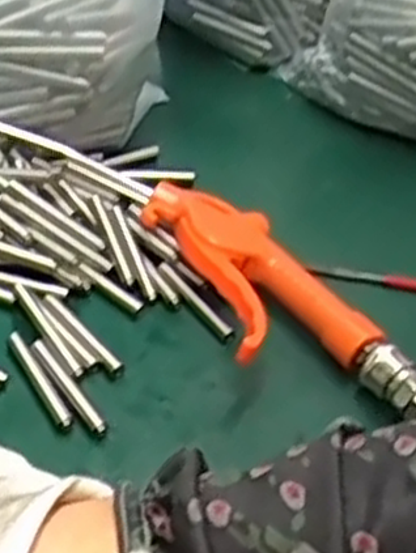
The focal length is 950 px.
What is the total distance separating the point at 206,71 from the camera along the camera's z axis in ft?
2.278

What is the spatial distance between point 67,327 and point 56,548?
202 millimetres

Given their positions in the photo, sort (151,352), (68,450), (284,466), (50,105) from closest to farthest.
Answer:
(284,466), (68,450), (151,352), (50,105)

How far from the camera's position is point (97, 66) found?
504mm

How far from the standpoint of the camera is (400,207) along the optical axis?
615 millimetres

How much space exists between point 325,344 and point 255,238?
70 millimetres

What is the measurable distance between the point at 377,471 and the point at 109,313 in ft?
0.770

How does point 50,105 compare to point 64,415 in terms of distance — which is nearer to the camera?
point 64,415

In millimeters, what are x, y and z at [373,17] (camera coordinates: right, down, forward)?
(101, -159, 594)

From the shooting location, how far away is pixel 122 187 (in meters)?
0.513

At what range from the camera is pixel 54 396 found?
16.26 inches

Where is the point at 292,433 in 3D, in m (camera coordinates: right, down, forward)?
(0.037, 0.070, 0.426)

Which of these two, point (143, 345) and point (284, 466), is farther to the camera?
point (143, 345)

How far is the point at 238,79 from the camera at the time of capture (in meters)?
0.686

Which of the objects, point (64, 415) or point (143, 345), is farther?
point (143, 345)

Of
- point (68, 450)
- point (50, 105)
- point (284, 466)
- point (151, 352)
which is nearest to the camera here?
point (284, 466)

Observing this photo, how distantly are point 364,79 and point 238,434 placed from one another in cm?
28.6

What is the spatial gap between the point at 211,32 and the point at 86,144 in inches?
6.81

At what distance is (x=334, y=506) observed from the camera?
246mm

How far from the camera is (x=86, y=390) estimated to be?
427 millimetres

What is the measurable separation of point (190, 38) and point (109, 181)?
0.711ft

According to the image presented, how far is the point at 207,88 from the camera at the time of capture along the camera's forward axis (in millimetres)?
698

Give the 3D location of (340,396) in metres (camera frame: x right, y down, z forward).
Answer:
(0.060, 0.055, 0.443)
